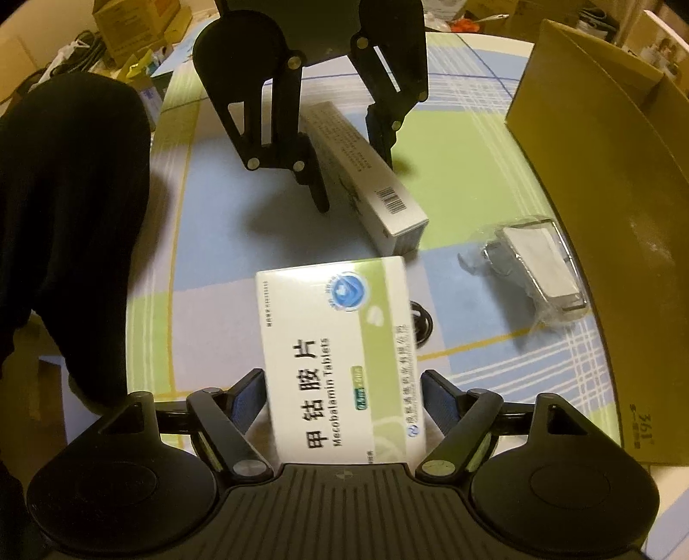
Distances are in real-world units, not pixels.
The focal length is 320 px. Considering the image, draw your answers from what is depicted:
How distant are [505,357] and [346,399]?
0.409 ft

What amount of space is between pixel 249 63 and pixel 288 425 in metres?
0.15

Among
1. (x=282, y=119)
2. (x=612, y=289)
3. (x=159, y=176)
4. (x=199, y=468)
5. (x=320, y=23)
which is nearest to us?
(x=199, y=468)

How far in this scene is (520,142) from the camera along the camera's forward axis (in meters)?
0.24

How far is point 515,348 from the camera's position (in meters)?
0.19

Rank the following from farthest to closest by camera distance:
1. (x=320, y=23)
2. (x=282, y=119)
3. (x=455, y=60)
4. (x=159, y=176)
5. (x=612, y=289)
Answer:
1. (x=455, y=60)
2. (x=159, y=176)
3. (x=612, y=289)
4. (x=282, y=119)
5. (x=320, y=23)

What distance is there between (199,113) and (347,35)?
20.5 centimetres

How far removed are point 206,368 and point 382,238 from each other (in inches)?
5.16

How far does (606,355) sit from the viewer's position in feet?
0.60

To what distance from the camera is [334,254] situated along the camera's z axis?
206 mm

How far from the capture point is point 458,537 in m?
0.04

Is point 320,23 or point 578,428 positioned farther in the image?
point 320,23

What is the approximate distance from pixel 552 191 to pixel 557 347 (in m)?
0.13

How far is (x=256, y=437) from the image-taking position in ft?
0.53

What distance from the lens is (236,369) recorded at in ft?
0.59

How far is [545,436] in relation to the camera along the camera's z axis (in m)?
0.06

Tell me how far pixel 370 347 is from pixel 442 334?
0.302ft

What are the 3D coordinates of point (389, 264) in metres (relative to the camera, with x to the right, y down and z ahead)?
(0.017, -0.012, 0.113)

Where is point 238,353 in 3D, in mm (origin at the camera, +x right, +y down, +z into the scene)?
(-61, 33, 183)

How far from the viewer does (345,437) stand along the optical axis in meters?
0.11

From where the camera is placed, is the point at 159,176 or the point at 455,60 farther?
the point at 455,60

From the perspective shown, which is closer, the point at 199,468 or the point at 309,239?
the point at 199,468

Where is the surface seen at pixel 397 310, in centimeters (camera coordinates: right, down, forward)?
(1.9, 0.4, 11.2)
